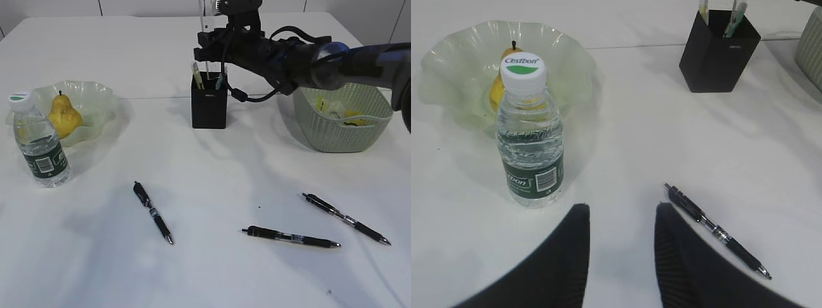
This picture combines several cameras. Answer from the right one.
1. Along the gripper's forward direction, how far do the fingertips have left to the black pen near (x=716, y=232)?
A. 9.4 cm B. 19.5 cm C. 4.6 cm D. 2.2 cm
B
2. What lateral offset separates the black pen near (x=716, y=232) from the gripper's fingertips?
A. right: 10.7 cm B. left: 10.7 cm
A
